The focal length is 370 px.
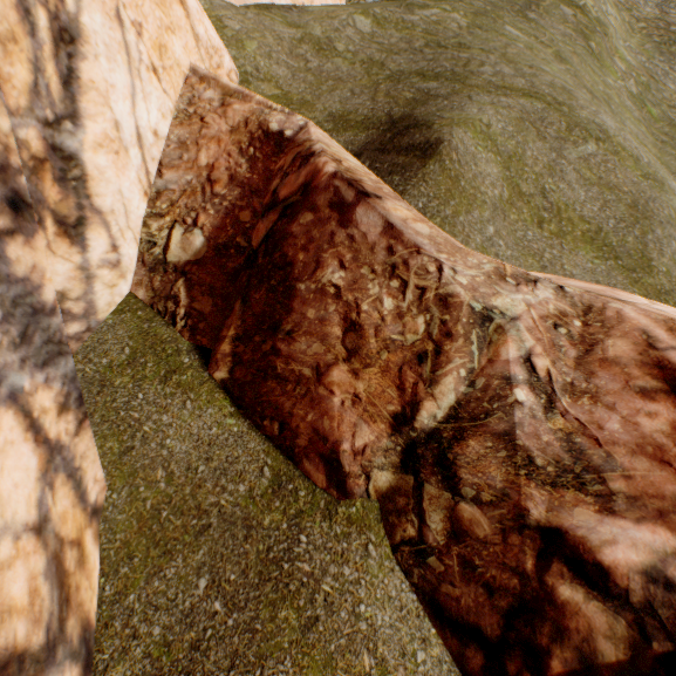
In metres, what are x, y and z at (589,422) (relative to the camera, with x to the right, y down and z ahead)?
(2.69, 0.90, 3.99)

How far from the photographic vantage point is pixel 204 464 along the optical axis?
4.62 meters

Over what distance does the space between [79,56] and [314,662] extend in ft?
27.2

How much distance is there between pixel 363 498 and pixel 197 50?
33.7 feet

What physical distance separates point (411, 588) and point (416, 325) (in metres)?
2.81

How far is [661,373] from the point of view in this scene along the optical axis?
13.5ft

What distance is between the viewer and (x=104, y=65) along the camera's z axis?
6101 mm

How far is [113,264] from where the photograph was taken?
20.5ft

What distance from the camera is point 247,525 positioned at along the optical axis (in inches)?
162

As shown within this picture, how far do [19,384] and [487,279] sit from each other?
525 centimetres

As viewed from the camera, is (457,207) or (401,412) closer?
(401,412)

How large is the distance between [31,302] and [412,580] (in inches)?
183

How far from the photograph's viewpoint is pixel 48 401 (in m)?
3.74

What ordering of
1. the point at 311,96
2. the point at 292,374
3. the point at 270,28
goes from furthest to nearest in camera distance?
the point at 270,28 > the point at 311,96 > the point at 292,374

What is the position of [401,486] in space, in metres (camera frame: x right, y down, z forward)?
(0.71, 1.66, 4.15)

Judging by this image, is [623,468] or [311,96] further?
[311,96]

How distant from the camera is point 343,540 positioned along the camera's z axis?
12.8ft

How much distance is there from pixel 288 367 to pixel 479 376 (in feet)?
7.73

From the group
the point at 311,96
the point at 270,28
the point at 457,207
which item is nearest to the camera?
the point at 457,207

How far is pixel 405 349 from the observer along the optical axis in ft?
15.0

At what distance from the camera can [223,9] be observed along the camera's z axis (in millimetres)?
12295

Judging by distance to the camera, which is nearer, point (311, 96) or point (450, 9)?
point (311, 96)

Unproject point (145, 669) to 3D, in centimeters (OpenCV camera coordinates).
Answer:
(-175, 303, 336)
